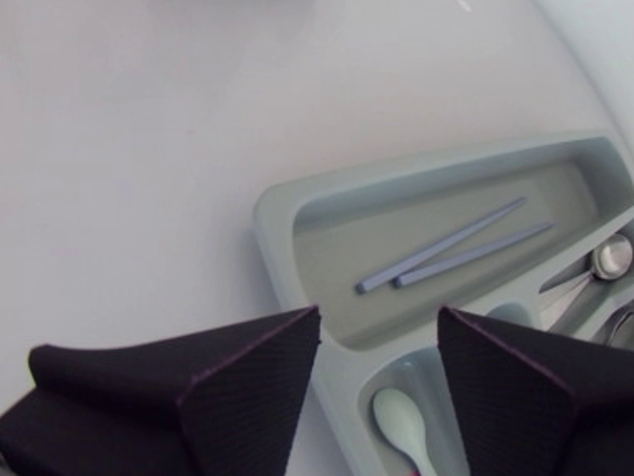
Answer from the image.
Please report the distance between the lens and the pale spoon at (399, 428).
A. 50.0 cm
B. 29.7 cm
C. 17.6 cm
C. 17.6 cm

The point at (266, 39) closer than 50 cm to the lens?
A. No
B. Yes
B. Yes

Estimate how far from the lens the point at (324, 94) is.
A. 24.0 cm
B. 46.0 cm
A. 24.0 cm

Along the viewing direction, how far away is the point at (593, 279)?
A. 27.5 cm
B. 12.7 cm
A. 27.5 cm

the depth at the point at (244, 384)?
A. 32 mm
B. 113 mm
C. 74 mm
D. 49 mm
C. 74 mm

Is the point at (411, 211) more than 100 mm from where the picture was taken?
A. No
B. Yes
B. Yes

